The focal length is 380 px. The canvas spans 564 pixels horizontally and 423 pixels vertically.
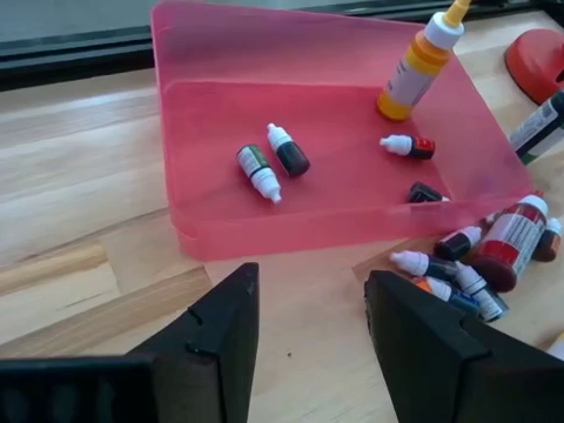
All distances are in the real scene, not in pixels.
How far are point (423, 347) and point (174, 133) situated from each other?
268mm

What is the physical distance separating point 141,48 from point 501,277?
1.108 ft

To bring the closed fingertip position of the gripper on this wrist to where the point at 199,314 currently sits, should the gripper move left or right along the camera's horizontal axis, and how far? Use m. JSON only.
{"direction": "left", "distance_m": 0.026}

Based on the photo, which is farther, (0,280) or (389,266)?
(389,266)

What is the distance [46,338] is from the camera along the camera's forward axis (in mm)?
208

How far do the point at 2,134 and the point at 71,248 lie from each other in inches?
4.07

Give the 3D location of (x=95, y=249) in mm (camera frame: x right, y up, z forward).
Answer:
(-118, -24, 239)

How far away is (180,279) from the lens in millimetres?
243

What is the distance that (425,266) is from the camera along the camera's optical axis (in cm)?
27.2

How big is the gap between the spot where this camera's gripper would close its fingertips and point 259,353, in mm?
140

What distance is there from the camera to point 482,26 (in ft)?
1.660

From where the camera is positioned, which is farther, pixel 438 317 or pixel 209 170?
pixel 209 170

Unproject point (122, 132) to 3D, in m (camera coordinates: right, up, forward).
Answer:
(-0.121, 0.060, 0.289)

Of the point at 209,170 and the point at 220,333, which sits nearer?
the point at 220,333

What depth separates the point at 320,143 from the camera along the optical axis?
1.083ft

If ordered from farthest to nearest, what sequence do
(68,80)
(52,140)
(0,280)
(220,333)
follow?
1. (68,80)
2. (52,140)
3. (0,280)
4. (220,333)

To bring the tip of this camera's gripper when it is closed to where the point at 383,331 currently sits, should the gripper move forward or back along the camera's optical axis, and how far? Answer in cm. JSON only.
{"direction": "back", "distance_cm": 1.9}

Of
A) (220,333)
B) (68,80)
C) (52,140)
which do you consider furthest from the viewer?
(68,80)

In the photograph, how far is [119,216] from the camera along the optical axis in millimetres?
254

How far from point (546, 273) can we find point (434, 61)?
0.202 metres

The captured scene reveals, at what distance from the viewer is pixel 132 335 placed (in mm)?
219

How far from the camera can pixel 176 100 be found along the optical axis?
0.316m

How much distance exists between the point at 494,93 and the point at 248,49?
0.292 meters

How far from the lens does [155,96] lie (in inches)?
12.32

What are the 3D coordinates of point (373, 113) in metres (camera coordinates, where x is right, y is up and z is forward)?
(0.087, 0.094, 0.366)

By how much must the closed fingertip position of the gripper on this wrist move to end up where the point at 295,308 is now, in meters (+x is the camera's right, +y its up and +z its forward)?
(-0.002, -0.044, 0.141)

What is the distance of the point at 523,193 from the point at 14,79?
391 mm
